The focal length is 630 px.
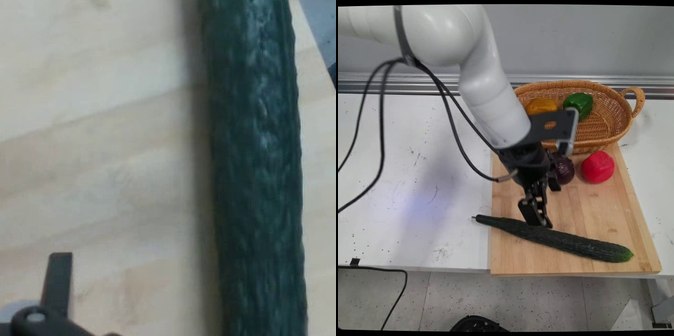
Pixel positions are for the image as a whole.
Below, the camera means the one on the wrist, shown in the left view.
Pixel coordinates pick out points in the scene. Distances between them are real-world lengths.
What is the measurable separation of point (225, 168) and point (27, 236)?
9.1cm

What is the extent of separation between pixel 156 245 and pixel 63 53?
99mm

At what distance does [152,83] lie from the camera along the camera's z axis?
293mm

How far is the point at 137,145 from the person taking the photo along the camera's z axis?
28.7 centimetres

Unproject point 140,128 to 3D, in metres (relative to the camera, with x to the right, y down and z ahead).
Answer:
(-0.012, -0.018, 0.288)

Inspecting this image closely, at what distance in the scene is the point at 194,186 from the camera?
0.287 m

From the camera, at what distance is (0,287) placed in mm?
268

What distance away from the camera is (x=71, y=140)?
28.3cm

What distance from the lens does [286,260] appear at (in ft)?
0.841

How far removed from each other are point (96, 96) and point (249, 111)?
72mm

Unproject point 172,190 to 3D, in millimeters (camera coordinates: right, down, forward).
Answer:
(2, 10, 285)

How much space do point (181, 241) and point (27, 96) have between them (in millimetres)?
96

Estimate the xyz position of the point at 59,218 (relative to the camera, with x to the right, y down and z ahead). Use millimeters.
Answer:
(-48, 22, 276)

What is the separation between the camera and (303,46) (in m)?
0.302

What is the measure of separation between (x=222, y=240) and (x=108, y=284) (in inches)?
2.08

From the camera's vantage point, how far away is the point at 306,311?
0.858 ft

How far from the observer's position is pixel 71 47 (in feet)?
0.954

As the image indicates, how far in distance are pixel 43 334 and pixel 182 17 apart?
211 millimetres
